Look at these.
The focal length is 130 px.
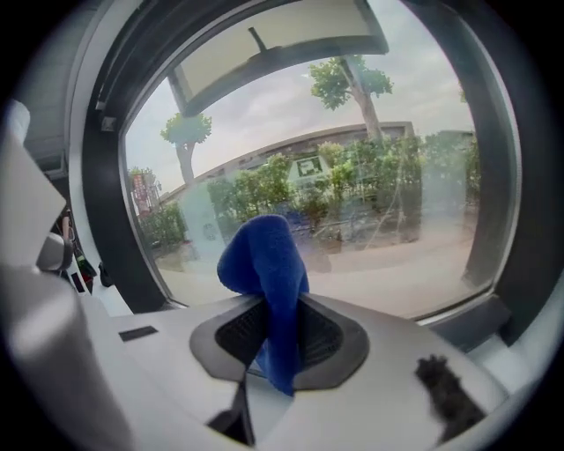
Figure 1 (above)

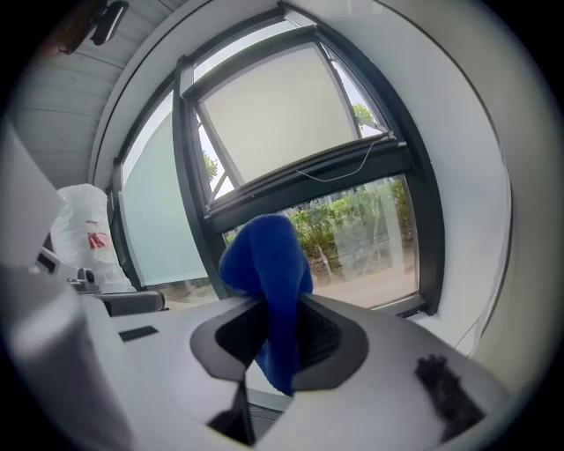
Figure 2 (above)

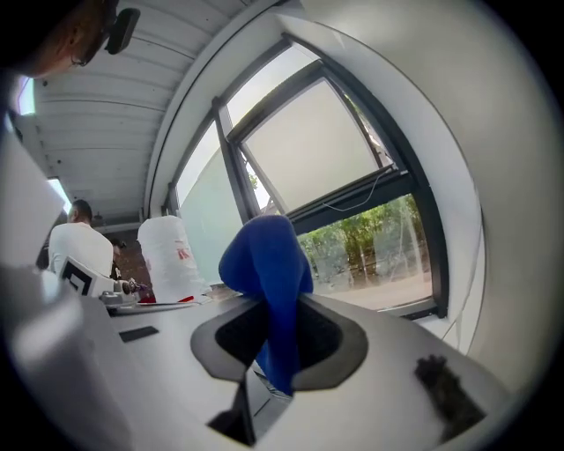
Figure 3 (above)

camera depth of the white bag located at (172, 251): 21.7 inches
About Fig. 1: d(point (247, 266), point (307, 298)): 2.1 inches
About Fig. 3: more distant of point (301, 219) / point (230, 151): point (230, 151)
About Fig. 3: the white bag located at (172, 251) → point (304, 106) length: 46.1 inches
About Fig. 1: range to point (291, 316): 3.3 inches
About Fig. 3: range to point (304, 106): 27.5 inches
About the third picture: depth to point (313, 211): 24.8 inches
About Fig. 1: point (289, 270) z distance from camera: 3.7 inches
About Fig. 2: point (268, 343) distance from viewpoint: 3.3 inches
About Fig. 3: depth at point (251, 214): 33.5 inches
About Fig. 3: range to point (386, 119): 14.9 inches
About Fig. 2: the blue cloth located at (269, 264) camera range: 3.8 inches
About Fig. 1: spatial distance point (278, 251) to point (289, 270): 0.6 inches
